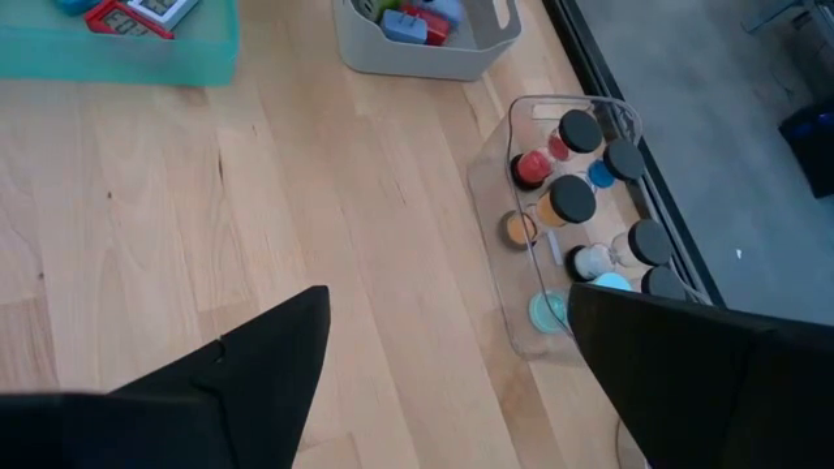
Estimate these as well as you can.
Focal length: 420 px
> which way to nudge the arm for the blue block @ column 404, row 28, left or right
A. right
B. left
B
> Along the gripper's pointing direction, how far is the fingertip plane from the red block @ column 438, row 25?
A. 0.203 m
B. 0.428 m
B
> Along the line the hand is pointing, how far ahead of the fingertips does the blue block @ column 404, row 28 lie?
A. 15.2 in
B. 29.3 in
A
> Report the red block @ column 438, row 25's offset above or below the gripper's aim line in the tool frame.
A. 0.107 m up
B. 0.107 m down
A
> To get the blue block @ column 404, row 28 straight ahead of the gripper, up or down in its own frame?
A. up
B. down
A
